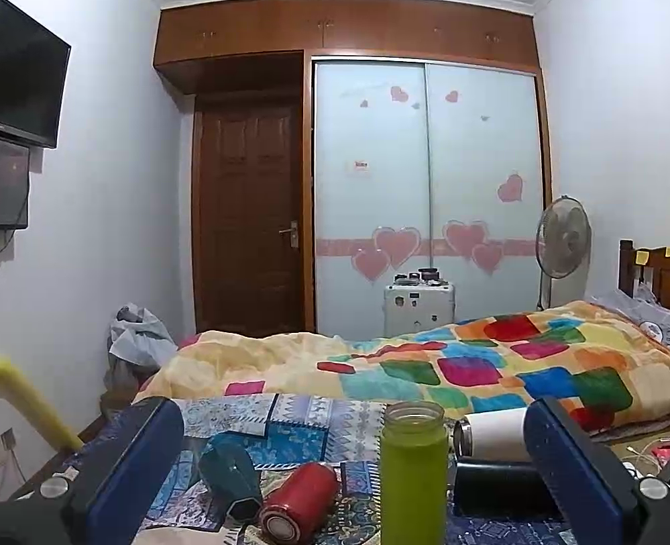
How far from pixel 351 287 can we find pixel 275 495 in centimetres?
204.7

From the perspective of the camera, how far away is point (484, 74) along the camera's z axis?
2.302 metres

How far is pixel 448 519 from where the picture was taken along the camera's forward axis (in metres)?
0.409

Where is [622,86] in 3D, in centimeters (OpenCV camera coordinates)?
(137.5, -91.9, 149.1)

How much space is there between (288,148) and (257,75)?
59.7cm

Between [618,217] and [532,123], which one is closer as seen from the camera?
[618,217]

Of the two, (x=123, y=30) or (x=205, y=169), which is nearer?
(x=123, y=30)

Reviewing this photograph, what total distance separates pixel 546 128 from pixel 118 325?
2.748 meters

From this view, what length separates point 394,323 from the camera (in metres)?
2.059

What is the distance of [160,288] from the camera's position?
8.457 feet

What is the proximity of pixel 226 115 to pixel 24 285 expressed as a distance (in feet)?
7.063

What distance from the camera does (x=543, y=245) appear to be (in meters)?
1.858

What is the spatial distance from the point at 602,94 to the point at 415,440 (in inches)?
85.67

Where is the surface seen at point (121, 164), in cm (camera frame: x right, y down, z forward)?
(-117.4, -59.6, 199.6)

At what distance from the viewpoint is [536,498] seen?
38.7 cm

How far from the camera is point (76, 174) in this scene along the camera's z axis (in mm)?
1545

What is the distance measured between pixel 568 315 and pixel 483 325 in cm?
36.0

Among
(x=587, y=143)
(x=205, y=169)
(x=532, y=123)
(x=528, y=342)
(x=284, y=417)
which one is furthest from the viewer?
(x=205, y=169)

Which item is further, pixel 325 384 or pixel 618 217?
pixel 618 217

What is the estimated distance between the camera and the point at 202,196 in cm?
296.8

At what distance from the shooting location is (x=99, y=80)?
163.8 centimetres

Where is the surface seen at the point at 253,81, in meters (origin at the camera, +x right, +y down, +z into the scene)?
(-0.597, -1.379, 2.726)

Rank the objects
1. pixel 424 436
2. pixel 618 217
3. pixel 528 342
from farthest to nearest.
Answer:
pixel 618 217 → pixel 528 342 → pixel 424 436
